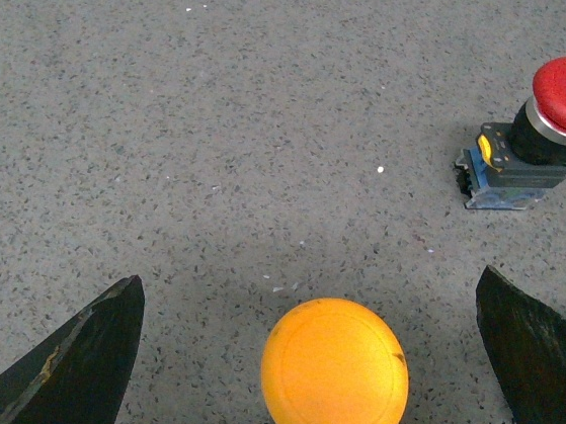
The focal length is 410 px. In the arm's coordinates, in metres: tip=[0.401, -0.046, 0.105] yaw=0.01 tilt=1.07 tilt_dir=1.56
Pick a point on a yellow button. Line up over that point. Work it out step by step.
Yellow button: pixel (336, 366)
Going straight down, the gripper lands at: (297, 294)
Error right in the picture ≈ 0.009 m
Error up in the picture ≈ -0.018 m
Picture right, in the arm's axes = (cos(yaw), sin(yaw)) = (cos(0.01), sin(0.01)) = (1.000, 0.010)
Picture up, in the arm's axes = (-sin(yaw), cos(yaw)) = (-0.010, 1.000)
Move = error right × picture right + error up × picture up = 0.009 × (1.000, 0.010) + (-0.018) × (-0.010, 1.000) = (0.009, -0.018) m
New position = tip + move = (0.401, -0.046) + (0.009, -0.018) = (0.410, -0.064) m
Length of the move = √(0.009² + (-0.018)²) = 0.02012 m
Lined up to begin with (within 0.02 m)? 0.02012 ≥ 0.02, so no
